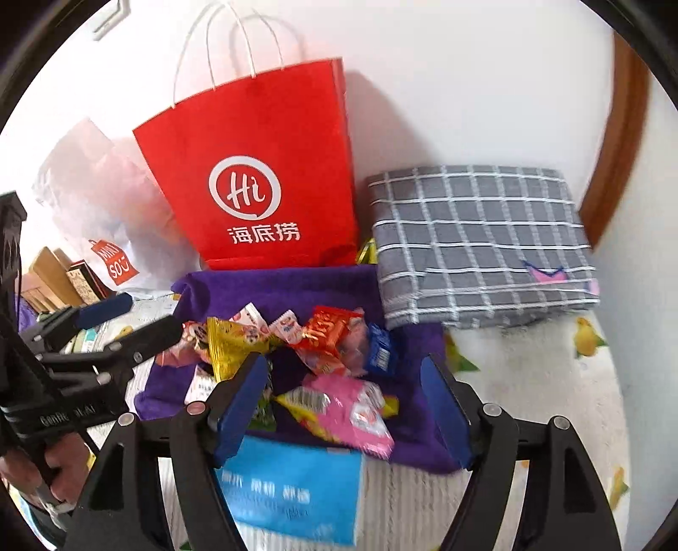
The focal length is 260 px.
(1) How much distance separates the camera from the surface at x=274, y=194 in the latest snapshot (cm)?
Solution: 25.7 centimeters
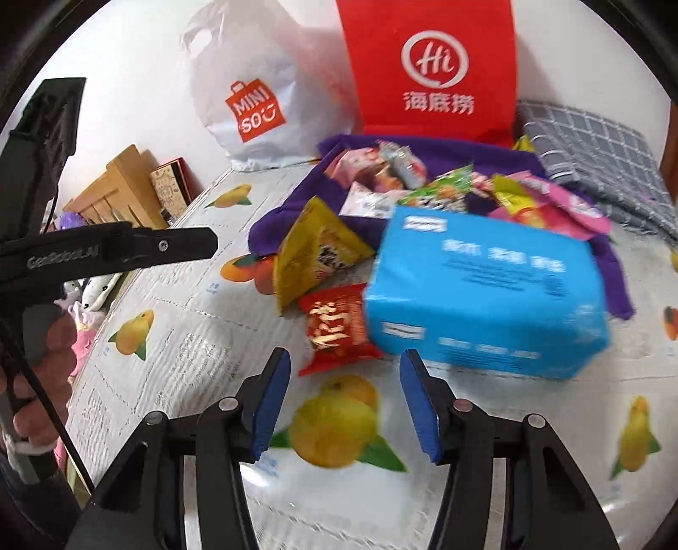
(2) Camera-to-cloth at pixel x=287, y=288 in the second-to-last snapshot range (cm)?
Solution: 34.2 centimeters
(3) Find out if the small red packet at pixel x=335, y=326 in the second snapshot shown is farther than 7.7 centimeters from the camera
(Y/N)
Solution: Y
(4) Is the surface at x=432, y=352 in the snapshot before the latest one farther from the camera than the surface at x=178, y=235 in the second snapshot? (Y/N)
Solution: Y
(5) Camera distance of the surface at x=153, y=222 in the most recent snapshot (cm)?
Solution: 67.9 centimeters
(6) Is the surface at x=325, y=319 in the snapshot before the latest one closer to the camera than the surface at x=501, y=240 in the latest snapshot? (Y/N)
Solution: N
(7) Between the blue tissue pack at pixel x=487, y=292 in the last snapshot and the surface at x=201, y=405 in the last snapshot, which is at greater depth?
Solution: the surface at x=201, y=405 in the last snapshot
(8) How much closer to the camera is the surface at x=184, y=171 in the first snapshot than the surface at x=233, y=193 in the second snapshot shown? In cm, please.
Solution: 13.6 centimeters
